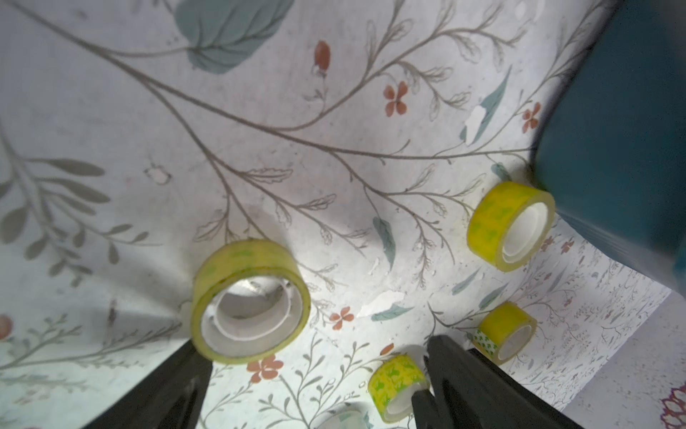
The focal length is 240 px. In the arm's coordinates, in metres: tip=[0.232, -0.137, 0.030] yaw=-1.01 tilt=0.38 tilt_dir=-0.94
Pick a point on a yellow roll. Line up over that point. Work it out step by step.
Yellow roll: pixel (511, 222)
Where the gripper would land: (307, 302)
Error right in the picture: about 0.110 m
Error up in the picture: about 0.027 m
Picture right, in the arm's axes = (cos(yaw), sin(yaw)) = (cos(-1.01), sin(-1.01)) = (0.532, -0.847)
Picture up, in the arm's axes = (-sin(yaw), cos(yaw)) = (0.847, 0.532)
Move = error right * picture right + error up * picture up = 0.110 * (0.532, -0.847) + 0.027 * (0.847, 0.532) = (0.081, -0.079) m
Target = tip + move = (0.232, -0.137) + (0.081, -0.079) = (0.313, -0.216) m
Length of the move = sqrt(0.081^2 + (-0.079)^2) = 0.113 m
Lined up before the move (within 0.02 m)? 0.113 >= 0.02, so no
